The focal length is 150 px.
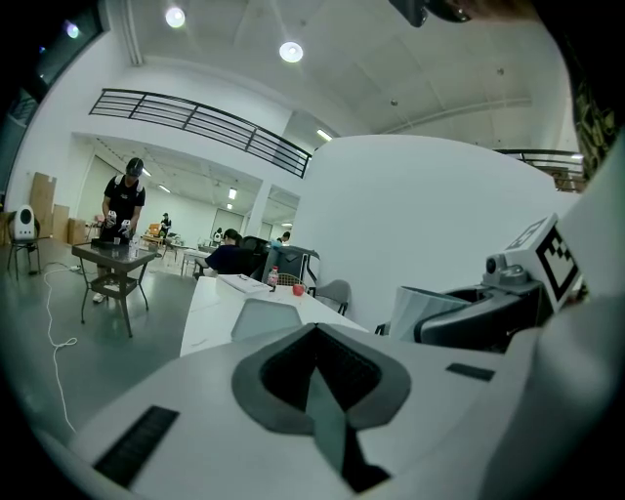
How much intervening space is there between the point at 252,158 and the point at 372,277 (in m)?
3.285

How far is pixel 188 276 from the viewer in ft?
8.430

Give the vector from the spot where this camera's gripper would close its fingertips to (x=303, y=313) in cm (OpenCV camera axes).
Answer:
(-5.6, 25.0, 56.6)

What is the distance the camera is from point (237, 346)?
0.070 metres

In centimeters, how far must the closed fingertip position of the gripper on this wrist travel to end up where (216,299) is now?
63.5

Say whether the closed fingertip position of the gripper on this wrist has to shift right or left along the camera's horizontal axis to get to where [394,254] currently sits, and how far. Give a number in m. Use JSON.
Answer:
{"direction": "right", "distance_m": 0.826}

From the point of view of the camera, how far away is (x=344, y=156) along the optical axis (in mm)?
2432

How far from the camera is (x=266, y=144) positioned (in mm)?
3002

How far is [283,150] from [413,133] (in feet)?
13.521

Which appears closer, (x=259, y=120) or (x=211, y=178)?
(x=259, y=120)

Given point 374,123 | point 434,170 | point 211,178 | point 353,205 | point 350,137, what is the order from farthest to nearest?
point 374,123
point 211,178
point 350,137
point 353,205
point 434,170

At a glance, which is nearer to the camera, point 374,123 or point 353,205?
point 353,205

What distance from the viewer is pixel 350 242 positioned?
190.7cm

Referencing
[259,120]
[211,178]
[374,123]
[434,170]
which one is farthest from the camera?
[374,123]

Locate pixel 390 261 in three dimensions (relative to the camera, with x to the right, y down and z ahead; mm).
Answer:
(797, 106, 1425)

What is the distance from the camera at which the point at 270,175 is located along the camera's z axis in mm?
3004

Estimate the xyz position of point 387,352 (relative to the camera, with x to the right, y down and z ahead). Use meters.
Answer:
(0.037, 0.051, 0.061)

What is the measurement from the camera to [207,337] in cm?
31.7

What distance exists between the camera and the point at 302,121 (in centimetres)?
368.6

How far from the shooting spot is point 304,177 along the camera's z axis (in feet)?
11.532

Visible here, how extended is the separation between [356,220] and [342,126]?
156.16 inches

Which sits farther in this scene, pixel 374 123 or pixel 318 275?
pixel 374 123

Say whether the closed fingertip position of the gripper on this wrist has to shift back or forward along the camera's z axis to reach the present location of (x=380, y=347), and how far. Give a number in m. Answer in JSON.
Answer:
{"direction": "back", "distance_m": 0.044}

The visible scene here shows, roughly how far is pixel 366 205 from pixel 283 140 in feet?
9.547

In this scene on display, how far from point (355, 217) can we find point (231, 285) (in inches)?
67.27

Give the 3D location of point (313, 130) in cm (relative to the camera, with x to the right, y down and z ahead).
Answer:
(2.6, -395.9, 403.9)

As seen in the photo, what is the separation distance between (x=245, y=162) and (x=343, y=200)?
226.4 centimetres
